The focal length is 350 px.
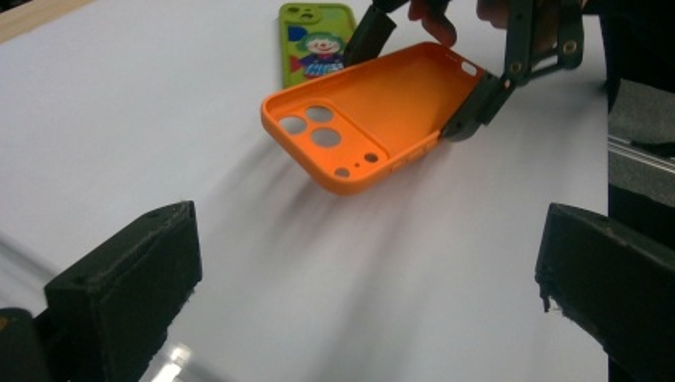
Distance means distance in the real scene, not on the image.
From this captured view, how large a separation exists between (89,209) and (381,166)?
17.7cm

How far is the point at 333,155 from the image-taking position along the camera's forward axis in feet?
0.582

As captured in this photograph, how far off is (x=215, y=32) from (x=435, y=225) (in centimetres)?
27.5

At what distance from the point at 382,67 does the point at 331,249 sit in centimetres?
12.2

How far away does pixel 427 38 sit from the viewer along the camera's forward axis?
355 mm

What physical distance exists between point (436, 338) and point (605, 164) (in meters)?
0.208

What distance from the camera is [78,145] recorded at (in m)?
0.237

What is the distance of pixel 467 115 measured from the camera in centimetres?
17.5

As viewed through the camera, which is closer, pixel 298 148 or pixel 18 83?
pixel 298 148

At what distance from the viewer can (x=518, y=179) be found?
0.252 metres

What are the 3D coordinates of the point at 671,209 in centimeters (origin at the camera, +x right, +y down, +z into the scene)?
(33.9, 1.8, 34.9)

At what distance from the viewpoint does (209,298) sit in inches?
7.15

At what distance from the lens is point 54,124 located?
0.246 metres

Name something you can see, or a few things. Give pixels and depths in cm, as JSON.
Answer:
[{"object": "orange case", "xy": [374, 112], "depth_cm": 20.6}]

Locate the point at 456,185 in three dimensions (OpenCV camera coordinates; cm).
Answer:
(8.3, -0.4, 24.2)

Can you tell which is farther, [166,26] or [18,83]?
[166,26]

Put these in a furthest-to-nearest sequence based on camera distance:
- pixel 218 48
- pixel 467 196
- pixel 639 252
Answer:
pixel 218 48 → pixel 467 196 → pixel 639 252

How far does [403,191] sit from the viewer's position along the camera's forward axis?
23.5 cm
